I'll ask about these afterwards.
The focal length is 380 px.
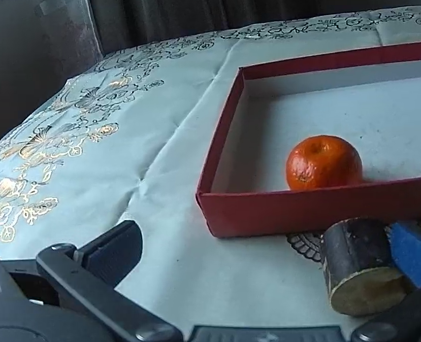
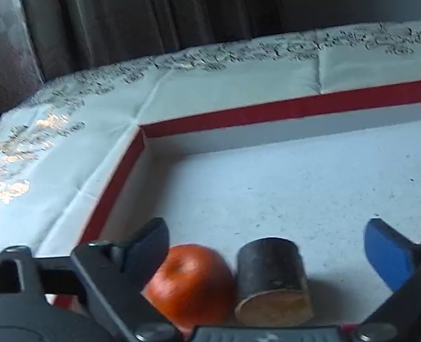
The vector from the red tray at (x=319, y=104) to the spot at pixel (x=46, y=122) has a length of 14.4 in.
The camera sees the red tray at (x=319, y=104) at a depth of 11.2 in.
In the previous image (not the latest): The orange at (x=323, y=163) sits 7.9 in from the camera.
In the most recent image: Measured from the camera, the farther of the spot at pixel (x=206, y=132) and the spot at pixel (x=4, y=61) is the spot at pixel (x=4, y=61).
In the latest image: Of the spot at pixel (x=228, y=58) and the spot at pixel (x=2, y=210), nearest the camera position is the spot at pixel (x=2, y=210).
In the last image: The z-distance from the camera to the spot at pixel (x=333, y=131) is 11.4 in.
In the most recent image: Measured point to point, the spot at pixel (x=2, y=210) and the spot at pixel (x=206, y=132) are 8.5 in apart.
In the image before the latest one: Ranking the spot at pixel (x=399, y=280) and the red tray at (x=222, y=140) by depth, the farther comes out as the red tray at (x=222, y=140).
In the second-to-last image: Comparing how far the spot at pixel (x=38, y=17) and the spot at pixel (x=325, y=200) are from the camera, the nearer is the spot at pixel (x=325, y=200).
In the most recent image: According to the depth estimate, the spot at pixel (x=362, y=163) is 10.0 in from the camera.
